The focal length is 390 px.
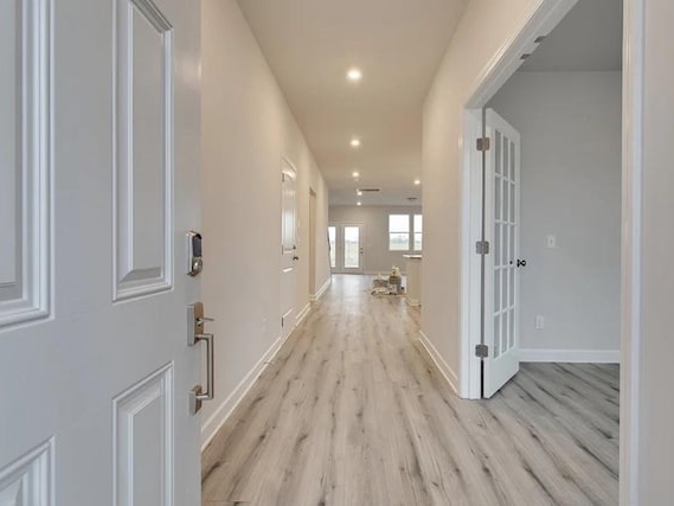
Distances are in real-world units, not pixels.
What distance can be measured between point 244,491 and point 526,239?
3.01 metres

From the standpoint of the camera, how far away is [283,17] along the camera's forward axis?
277 cm

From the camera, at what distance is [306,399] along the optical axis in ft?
8.60

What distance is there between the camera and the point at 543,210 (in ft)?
11.5

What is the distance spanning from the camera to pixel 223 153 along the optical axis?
7.66ft

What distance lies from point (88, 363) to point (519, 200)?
3.30m

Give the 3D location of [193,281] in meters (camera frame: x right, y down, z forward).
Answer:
(-0.33, 0.07, 0.93)

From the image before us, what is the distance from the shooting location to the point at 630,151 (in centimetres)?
104

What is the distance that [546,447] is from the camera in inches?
79.6

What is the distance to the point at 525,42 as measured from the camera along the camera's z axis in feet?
5.87

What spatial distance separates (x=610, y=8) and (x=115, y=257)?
334 cm

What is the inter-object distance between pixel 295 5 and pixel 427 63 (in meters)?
1.32

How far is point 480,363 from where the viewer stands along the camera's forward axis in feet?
8.74

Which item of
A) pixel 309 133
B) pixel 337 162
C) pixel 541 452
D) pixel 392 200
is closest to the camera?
pixel 541 452

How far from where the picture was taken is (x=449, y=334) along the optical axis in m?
3.02

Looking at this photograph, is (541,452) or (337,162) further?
(337,162)

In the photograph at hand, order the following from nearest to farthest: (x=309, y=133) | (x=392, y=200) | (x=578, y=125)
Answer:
(x=578, y=125) → (x=309, y=133) → (x=392, y=200)

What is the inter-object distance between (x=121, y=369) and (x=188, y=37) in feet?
2.38

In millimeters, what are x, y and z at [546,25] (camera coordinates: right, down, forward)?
(885, -959, 1648)

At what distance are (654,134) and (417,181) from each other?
8.78 meters

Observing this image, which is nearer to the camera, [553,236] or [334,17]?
[334,17]

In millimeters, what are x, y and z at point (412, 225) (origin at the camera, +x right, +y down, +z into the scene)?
(2792, -1000, 14455)
